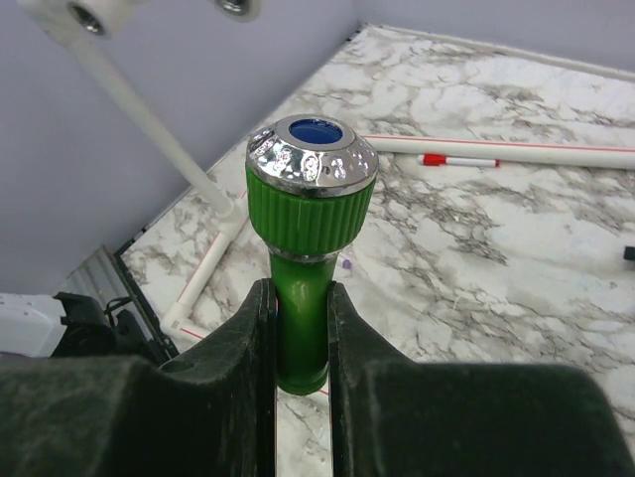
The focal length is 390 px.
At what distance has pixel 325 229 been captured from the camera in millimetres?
108

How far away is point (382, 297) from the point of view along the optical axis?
0.496m

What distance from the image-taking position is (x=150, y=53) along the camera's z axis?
2.159 ft

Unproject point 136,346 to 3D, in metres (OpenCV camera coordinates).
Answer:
(-0.273, 0.155, 0.573)

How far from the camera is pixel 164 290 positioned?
64.9 centimetres

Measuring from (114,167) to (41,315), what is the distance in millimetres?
349

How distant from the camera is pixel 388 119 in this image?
2.175 ft

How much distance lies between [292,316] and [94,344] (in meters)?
0.481

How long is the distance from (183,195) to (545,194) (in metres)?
0.625

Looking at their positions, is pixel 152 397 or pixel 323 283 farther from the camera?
pixel 323 283

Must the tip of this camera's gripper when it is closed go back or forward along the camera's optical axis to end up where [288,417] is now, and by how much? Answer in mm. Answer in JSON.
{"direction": "forward", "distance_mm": 312}

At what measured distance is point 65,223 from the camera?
70.9 centimetres

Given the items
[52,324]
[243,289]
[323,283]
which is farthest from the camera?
[243,289]

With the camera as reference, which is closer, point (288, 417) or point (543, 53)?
point (288, 417)

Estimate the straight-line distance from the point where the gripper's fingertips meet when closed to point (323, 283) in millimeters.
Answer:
23

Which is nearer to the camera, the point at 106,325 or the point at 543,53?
the point at 106,325

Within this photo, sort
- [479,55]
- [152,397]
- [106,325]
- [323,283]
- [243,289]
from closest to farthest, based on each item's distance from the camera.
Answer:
1. [152,397]
2. [323,283]
3. [106,325]
4. [243,289]
5. [479,55]

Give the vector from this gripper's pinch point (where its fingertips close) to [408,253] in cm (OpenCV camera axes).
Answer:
(12.2, -0.3, 36.7)

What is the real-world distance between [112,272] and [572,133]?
2.568 ft

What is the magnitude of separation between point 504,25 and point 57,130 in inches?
29.64

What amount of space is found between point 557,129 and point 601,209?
0.140m

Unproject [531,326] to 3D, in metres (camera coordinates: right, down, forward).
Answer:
(0.227, 0.091, 0.415)

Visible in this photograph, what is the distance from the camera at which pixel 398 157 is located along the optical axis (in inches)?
24.06

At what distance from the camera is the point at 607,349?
379 mm

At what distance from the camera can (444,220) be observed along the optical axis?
0.522 meters

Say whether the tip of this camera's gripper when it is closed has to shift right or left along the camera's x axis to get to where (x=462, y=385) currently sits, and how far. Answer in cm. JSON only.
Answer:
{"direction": "right", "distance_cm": 1.8}

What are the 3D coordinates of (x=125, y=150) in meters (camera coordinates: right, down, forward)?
(-0.359, -0.167, 0.711)
